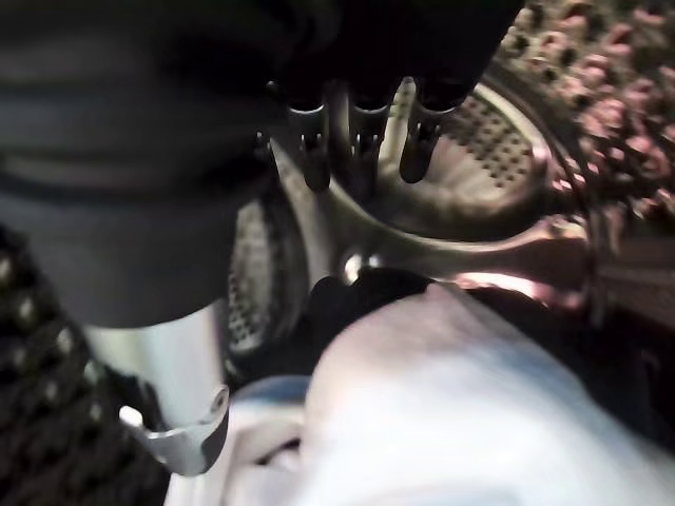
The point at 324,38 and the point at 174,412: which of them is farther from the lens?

the point at 174,412

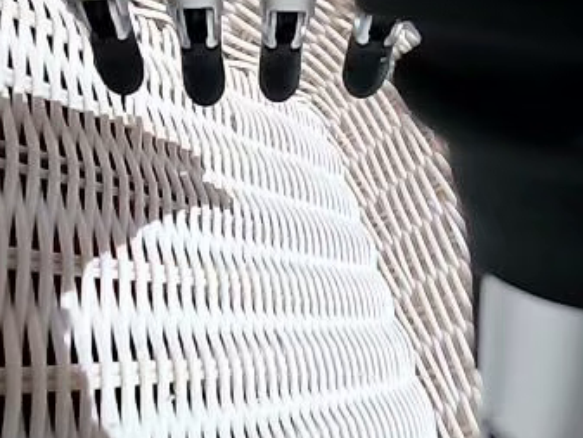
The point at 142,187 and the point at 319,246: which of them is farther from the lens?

the point at 319,246

